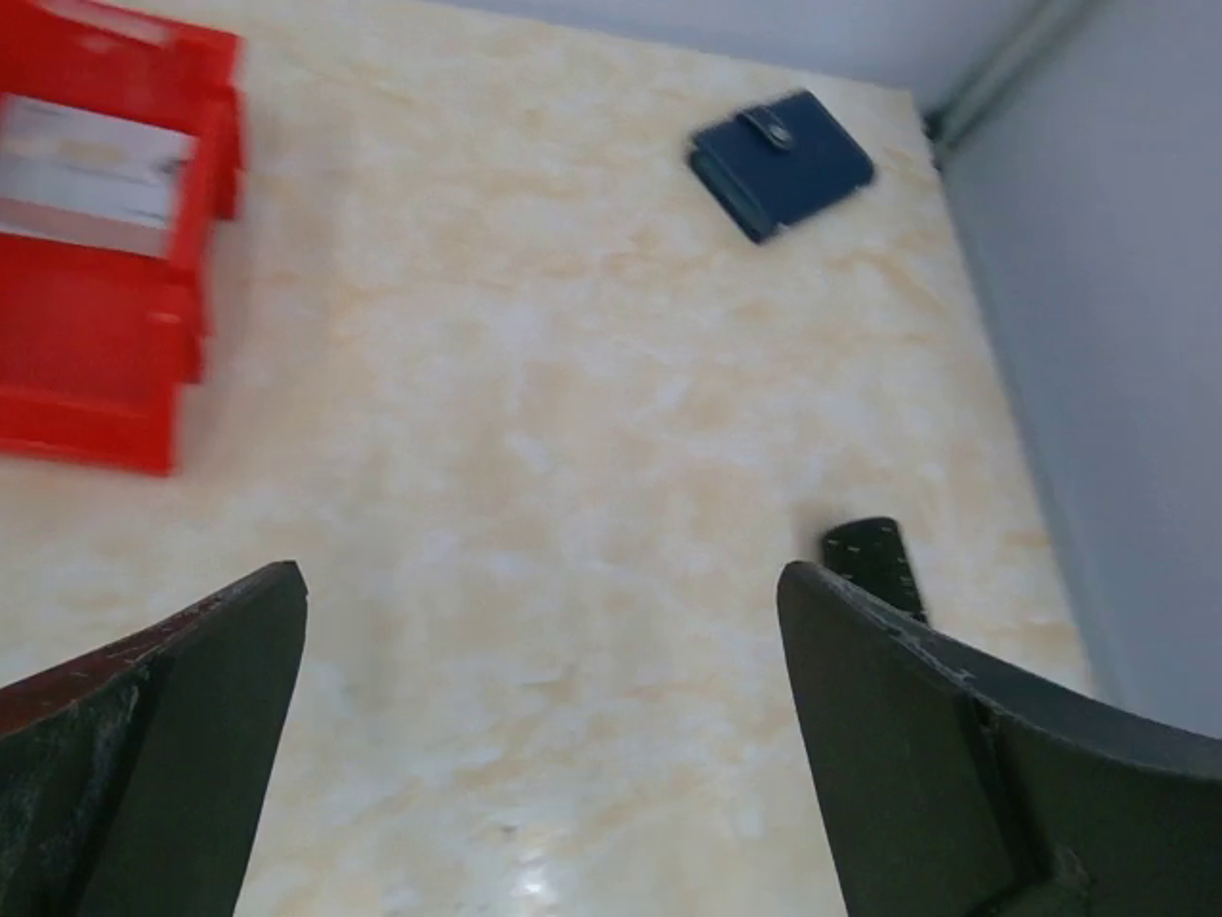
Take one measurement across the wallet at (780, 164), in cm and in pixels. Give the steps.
Real span ~ 7.7 cm
Edge pixels: (750, 107), (808, 215)
Span in the image = sqrt((808 - 750)**2 + (215 - 107)**2) = 123 px
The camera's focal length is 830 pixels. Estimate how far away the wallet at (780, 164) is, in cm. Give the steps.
Depth = focal length * real span / span in the image = 830 * 7.7 / 123 = 52.0 cm
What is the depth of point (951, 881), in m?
0.085
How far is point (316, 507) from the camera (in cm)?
35.3
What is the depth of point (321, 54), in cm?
45.0
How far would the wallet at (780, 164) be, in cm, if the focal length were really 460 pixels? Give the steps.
Depth = focal length * real span / span in the image = 460 * 7.7 / 123 = 28.8 cm
